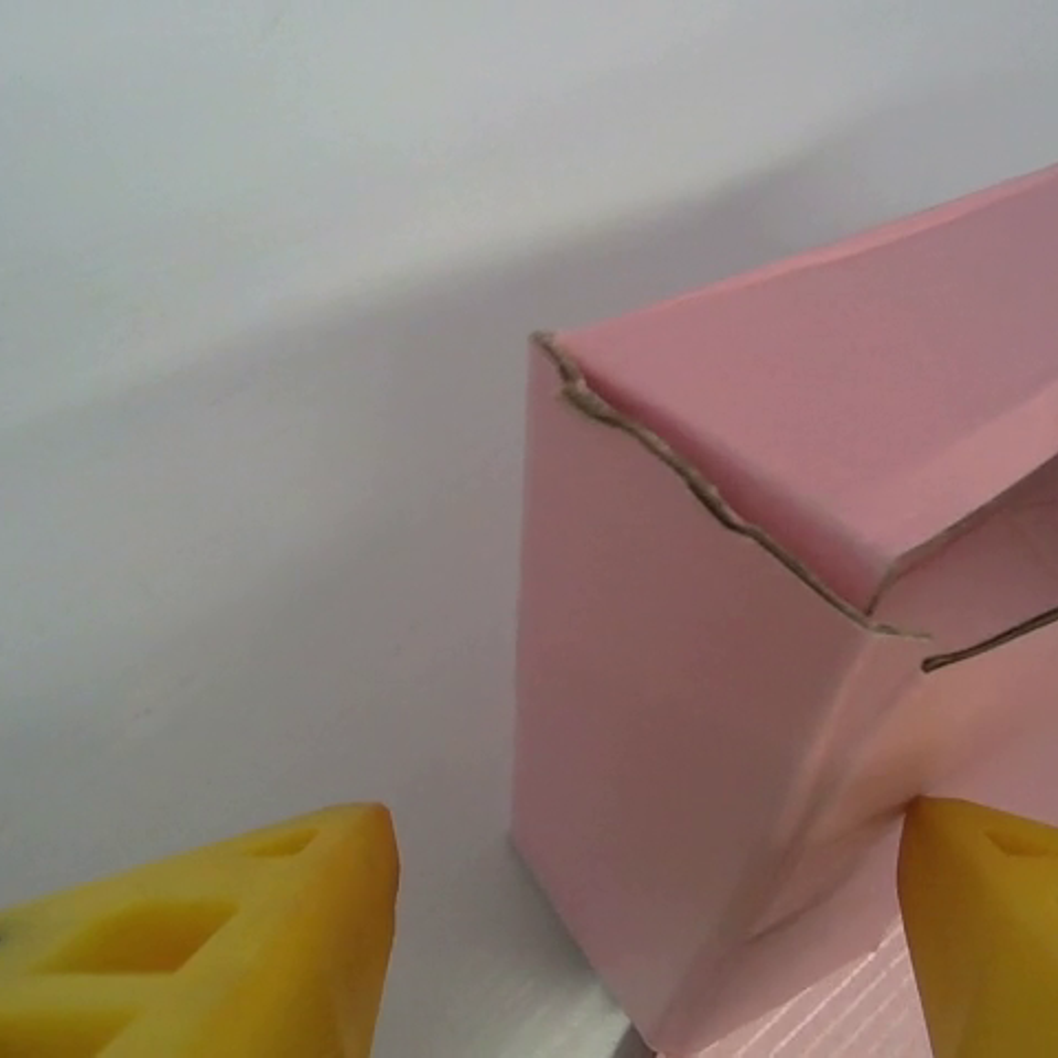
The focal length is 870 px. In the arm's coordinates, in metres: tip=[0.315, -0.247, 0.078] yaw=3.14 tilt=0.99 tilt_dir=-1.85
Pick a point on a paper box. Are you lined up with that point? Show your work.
Paper box: pixel (834, 541)
Going straight down, the gripper lands at: (632, 849)
Error right in the image: about -0.005 m, ignoring height (the point only appears right of the landing spot because of the viewpoint)
Error up in the image: about 0.014 m
Image right, in the arm's axes = (cos(yaw), sin(yaw)) = (cos(3.14), sin(3.14)) = (-1.000, 0.002)
Image up, in the arm's axes = (-sin(yaw), cos(yaw)) = (-0.002, -1.000)
Move = error right * image right + error up * image up = -0.005 * (-1.000, 0.002) + 0.014 * (-0.002, -1.000) = (0.005, -0.014) m
New position = tip + move = (0.315, -0.247) + (0.005, -0.014) = (0.320, -0.261) m
Length of the move = sqrt(0.005^2 + (-0.014)^2) = 0.015 m
Lined up (within 0.02 m)? 0.015 < 0.02, so yes
